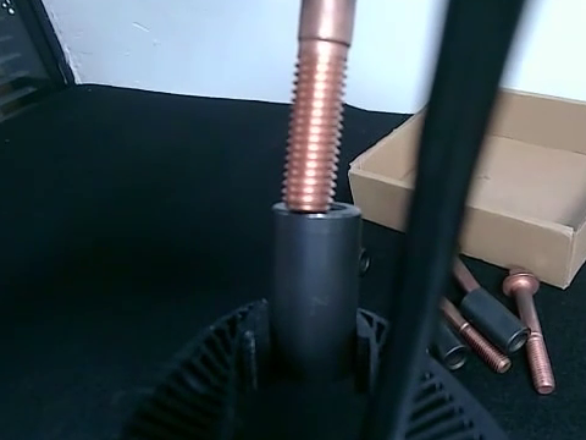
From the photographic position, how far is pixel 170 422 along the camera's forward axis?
89 millimetres

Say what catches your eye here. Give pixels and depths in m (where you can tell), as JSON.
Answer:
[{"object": "black cable", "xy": [449, 188]}, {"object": "dark sleeve", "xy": [318, 287], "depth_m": 0.116}]

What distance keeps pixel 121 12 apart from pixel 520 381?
0.535 m

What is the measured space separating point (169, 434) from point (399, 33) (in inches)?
16.72

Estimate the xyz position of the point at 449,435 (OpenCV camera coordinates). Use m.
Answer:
(0.025, 0.035, 0.086)

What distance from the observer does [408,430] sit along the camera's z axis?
8.8 centimetres

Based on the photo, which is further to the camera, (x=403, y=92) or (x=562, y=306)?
(x=403, y=92)

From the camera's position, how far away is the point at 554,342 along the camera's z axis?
0.850 feet

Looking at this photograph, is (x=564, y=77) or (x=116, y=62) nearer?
(x=564, y=77)

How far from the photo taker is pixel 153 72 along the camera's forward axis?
62.3 cm

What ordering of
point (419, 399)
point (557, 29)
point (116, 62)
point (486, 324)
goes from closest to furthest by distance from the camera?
point (419, 399), point (486, 324), point (557, 29), point (116, 62)

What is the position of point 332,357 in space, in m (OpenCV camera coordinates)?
(0.009, 0.030, 0.118)

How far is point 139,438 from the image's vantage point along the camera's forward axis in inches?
3.33

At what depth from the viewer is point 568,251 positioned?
25.7 cm

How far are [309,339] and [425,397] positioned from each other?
1.22 inches

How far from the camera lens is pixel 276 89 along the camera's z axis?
552 millimetres

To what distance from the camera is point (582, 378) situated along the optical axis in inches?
9.46
